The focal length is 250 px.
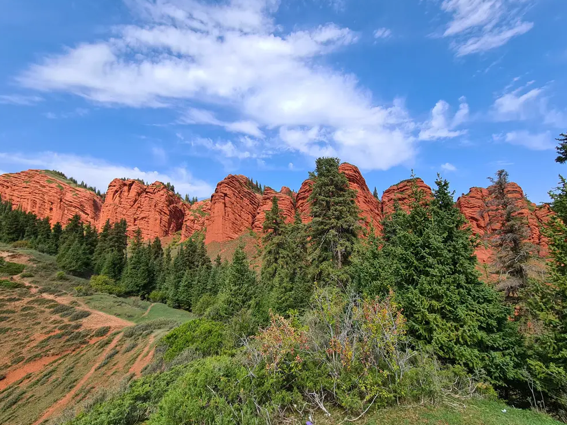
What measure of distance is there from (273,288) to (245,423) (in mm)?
14883

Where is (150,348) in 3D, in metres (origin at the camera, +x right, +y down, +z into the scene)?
(-10.48, 10.74, 19.49)

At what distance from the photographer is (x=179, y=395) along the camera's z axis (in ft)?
20.6

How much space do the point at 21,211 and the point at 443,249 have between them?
101464mm

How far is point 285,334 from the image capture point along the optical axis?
8.02 metres

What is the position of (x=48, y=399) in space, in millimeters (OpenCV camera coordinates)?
(-14652, 11744, 15491)

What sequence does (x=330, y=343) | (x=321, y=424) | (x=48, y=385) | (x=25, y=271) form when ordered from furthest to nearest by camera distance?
(x=25, y=271) > (x=48, y=385) > (x=330, y=343) > (x=321, y=424)

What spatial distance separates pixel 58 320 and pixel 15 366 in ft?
28.0

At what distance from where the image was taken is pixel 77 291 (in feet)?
124

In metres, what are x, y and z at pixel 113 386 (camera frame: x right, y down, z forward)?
(-9.57, 9.85, 13.98)

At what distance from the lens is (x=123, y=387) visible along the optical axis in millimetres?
13116

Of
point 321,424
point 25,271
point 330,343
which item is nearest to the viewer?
point 321,424

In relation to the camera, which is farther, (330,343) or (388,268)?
(388,268)

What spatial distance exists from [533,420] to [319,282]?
35.2 feet

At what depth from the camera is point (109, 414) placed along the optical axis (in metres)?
7.15

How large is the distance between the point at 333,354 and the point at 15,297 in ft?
139

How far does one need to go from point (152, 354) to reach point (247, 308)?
26.5 feet

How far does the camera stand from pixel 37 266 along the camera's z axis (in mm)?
43031

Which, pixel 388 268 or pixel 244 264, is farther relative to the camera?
pixel 244 264

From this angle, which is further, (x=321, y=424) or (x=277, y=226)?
(x=277, y=226)

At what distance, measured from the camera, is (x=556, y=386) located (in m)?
7.23

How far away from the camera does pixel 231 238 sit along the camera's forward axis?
7713 cm

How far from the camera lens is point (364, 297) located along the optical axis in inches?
415
